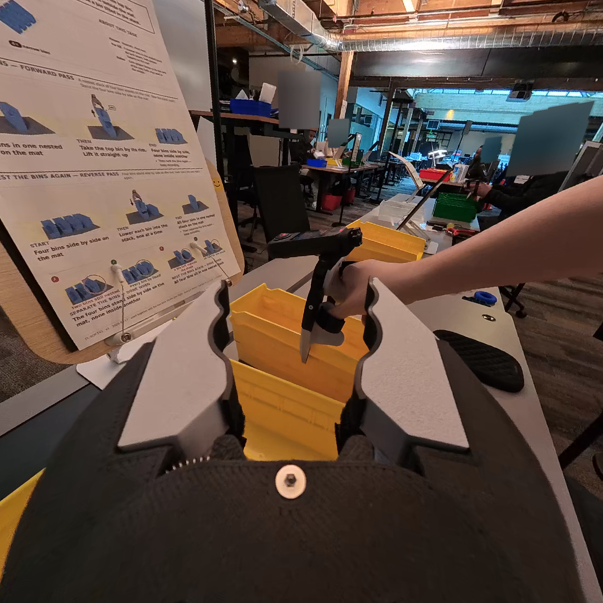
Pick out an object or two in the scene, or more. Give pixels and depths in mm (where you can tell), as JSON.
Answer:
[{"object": "grey table", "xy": [459, 327], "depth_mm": 683}, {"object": "wooden board", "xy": [30, 321], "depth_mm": 264}, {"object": "blue ring", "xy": [485, 297]}]

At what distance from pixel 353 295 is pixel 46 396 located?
486 mm

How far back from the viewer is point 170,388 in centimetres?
7.3

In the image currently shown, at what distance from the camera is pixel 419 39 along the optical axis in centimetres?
450.6

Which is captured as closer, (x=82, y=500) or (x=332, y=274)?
(x=82, y=500)

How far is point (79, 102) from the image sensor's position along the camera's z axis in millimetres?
296

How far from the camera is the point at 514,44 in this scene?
13.489 feet

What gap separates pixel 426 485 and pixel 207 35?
2282 millimetres

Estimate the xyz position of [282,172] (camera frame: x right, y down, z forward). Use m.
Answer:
(-0.088, -0.596, 1.200)

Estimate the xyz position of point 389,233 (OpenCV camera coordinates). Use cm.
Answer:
(36.3, -28.0, 106.6)

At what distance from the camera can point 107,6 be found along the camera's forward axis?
325 mm

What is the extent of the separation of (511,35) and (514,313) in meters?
4.852

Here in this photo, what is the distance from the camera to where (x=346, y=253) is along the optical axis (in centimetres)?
32.1

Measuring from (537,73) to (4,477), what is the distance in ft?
23.936

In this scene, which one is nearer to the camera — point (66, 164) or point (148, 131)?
point (66, 164)

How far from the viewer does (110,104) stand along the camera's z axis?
32.3 cm

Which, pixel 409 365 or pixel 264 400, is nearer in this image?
pixel 409 365

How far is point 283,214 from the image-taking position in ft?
3.959
